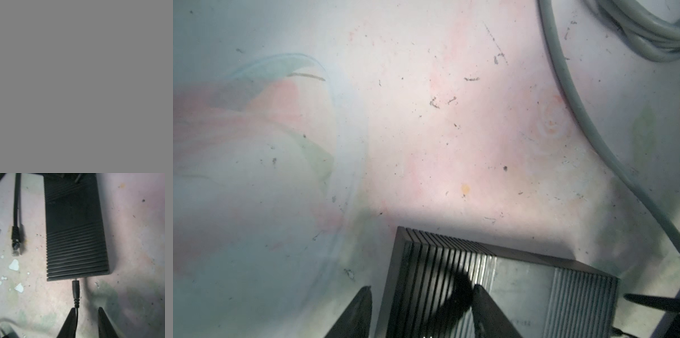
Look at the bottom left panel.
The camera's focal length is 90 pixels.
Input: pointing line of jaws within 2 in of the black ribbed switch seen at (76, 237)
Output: No.
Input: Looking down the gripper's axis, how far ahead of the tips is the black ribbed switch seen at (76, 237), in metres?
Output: That'd be 0.036 m.
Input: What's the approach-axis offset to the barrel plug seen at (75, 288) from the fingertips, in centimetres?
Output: Close to 1.6 cm.
